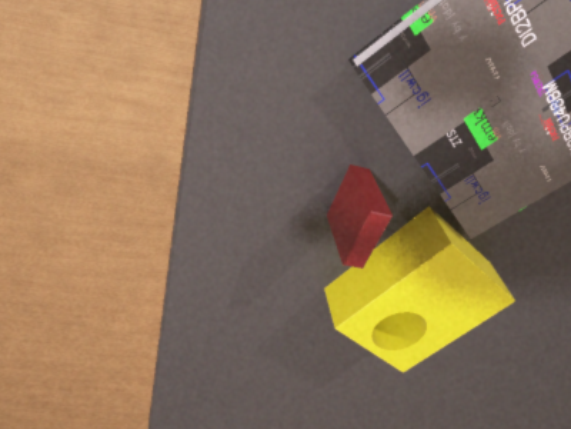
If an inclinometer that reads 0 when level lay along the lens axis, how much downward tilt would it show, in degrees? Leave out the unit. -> 55
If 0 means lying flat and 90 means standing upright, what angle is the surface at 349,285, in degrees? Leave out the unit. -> 90
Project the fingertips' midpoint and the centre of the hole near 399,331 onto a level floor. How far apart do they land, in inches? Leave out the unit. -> 8
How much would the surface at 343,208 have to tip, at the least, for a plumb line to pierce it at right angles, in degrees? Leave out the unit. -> 90
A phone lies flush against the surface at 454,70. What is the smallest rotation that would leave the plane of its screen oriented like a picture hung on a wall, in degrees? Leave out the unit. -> 90
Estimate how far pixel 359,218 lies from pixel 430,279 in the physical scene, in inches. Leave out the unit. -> 3
